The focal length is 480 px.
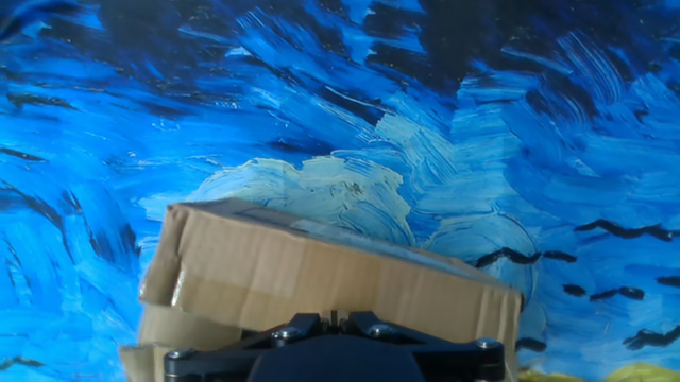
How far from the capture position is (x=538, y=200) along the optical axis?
413 millimetres

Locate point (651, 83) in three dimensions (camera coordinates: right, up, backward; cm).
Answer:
(26.4, 8.9, -41.4)

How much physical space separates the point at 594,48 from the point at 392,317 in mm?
309

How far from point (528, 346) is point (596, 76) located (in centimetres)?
23.7

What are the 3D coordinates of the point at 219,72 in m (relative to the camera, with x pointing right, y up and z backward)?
(-0.106, 0.097, -0.411)

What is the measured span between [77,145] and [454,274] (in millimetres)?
329

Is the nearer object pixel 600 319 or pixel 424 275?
pixel 424 275

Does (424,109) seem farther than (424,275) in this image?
Yes

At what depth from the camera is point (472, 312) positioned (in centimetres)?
26.3

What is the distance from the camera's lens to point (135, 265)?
16.12 inches

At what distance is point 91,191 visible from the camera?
409mm

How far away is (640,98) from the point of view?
1.359 feet

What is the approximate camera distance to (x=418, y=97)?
41.2 centimetres

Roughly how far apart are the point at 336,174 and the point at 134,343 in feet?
0.730

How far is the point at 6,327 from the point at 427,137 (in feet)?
1.287

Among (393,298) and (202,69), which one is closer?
(393,298)

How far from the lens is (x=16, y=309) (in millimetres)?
408

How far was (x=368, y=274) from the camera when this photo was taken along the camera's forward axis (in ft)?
0.879

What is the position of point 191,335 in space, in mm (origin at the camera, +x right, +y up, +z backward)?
(-85, -84, -272)

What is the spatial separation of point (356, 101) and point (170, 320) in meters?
0.231

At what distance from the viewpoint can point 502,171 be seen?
1.354 ft
